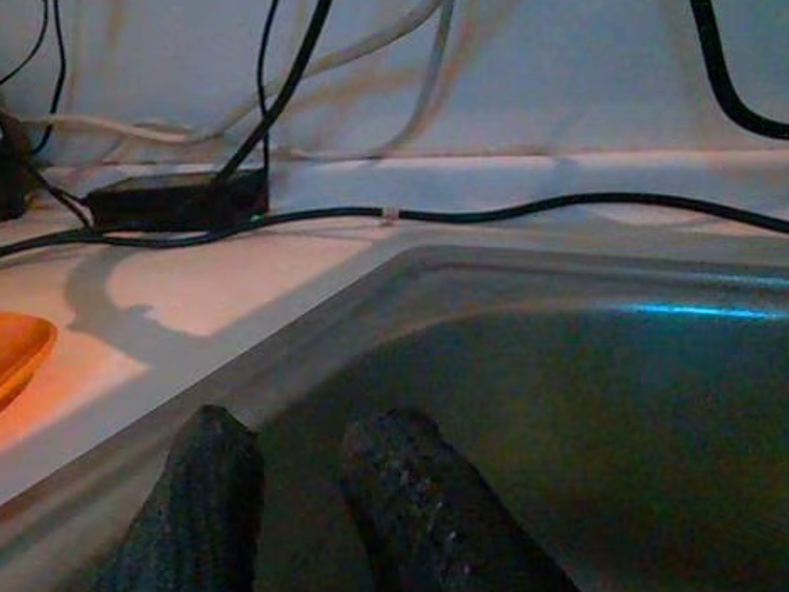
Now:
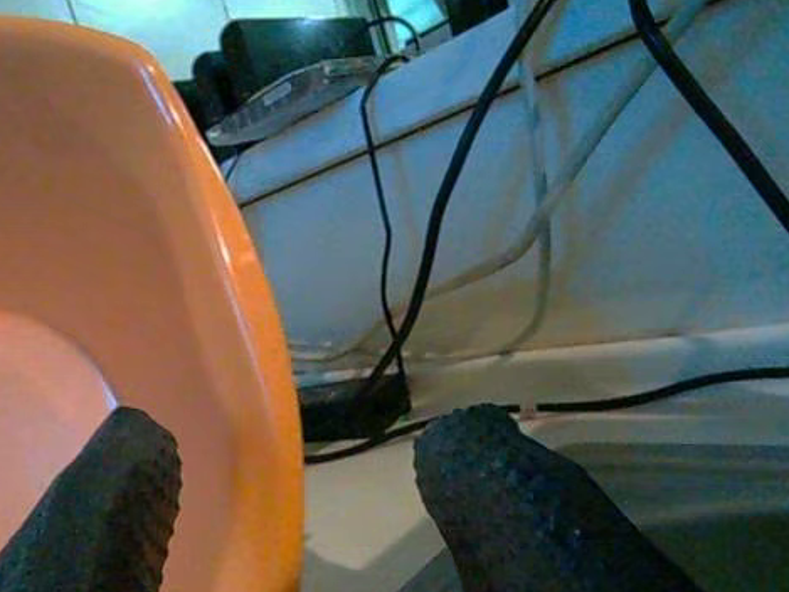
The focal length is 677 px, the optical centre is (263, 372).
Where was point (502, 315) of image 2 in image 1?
[380, 113]
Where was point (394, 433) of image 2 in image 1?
[247, 228]
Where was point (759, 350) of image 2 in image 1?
[614, 176]
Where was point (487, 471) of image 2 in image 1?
on the gripper
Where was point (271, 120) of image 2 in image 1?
out of view
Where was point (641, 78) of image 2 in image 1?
out of view
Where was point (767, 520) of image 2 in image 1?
[600, 318]
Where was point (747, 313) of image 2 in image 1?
[613, 137]
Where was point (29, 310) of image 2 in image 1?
out of view
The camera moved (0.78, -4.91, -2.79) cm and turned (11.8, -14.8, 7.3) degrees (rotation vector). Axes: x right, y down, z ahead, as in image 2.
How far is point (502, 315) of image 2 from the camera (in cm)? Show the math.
Match in image 1: (380, 113)
Lens distortion: small
With the camera's turn undone = (380, 113) rotated by (-11.8, 14.8, -7.3) degrees = (533, 227)
Shift in y = 227 - 315 = -88 px
Pixels from centre = 227 - 372 = -145 px
Depth = (focal length * move down - pixels from centre * move ahead) / shift = (677 * (-4.91) - (-145) * (-2.79)) / (-88) = (-3324.07 - 404.55) / (-88) = -3728.62 / (-88) = 42.4 cm
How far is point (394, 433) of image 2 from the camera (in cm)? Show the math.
Match in image 1: (247, 228)
Lens distortion: small
With the camera's turn undone = (247, 228) rotated by (-11.8, 14.8, -7.3) degrees = (414, 360)
Shift in y = 360 - 433 = -73 px
Pixels from centre = 360 - 372 = -12 px
Depth = (focal length * move down - pixels from centre * move ahead) / shift = (677 * (-4.91) - (-12) * (-2.79)) / (-73) = (-3324.07 - 33.48) / (-73) = -3357.55 / (-73) = 46.0 cm
